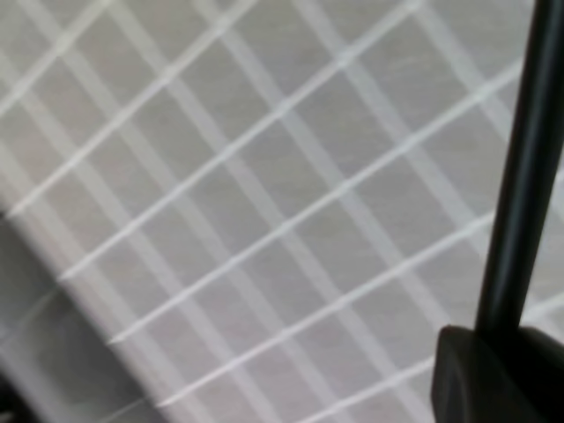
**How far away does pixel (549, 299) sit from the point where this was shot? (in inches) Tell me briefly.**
Pixel (549, 299) is at a depth of 10 inches.

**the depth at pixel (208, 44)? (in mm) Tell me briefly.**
The distance between the lens and pixel (208, 44) is 266 millimeters.

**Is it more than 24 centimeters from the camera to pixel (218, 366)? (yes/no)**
Yes

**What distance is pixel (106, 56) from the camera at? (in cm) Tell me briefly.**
In camera coordinates, pixel (106, 56) has a depth of 28 centimeters.

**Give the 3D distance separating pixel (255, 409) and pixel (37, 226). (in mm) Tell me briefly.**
Measured in 3D, the distance from pixel (255, 409) to pixel (37, 226) is 177 millimeters.

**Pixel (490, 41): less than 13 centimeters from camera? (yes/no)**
No

